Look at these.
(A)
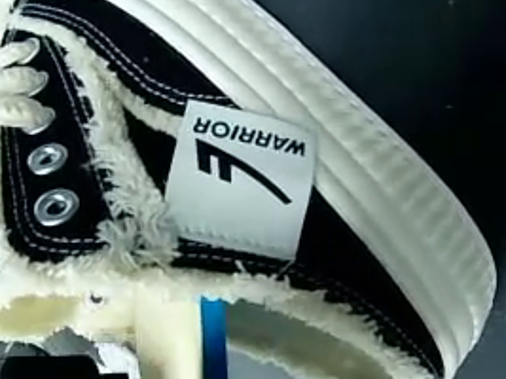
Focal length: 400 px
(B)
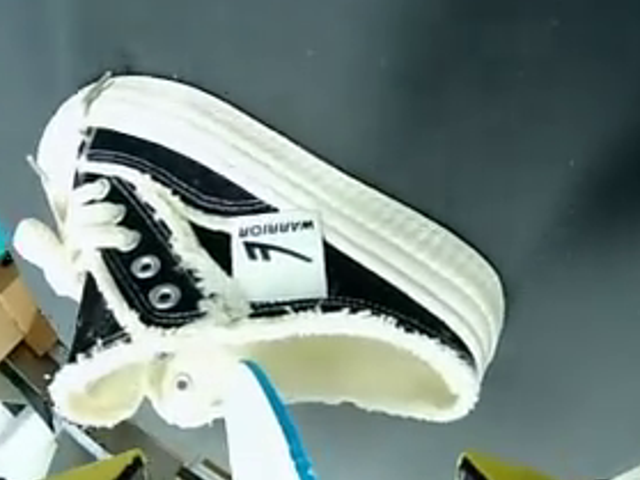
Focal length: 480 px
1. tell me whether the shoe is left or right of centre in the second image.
left
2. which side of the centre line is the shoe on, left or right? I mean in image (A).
left
